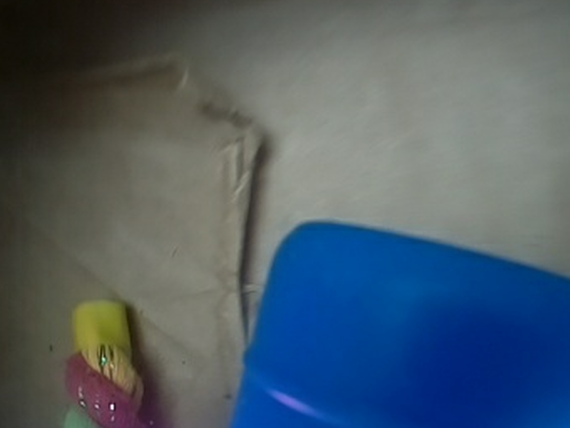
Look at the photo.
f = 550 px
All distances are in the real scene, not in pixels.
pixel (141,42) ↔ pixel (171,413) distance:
0.09 m
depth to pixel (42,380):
0.14 m
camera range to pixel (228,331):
0.14 m
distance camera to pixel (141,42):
0.14 m
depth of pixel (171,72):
0.14 m
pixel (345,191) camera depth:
0.14 m
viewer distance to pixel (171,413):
0.14 m
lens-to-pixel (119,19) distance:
0.14 m
